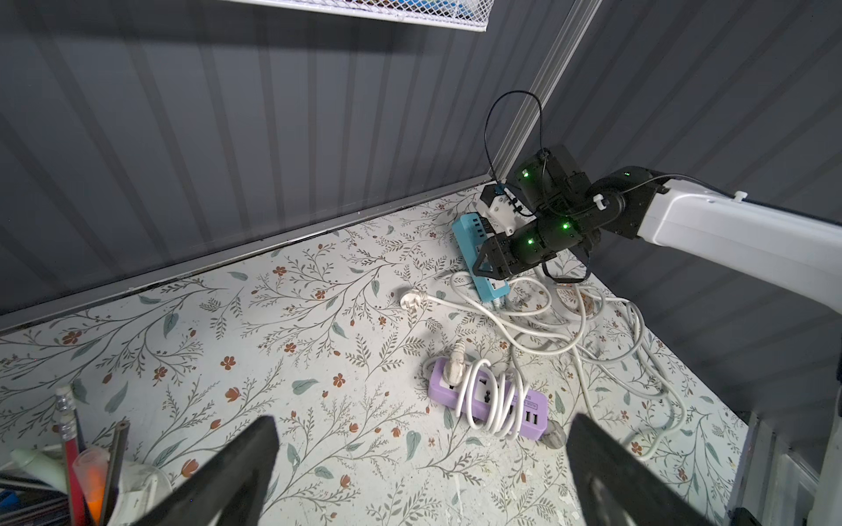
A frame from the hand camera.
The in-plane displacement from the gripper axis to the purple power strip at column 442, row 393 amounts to 0.030 m to the right and 0.243 m down.
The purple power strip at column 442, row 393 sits 0.330 m from the gripper's fingertips.
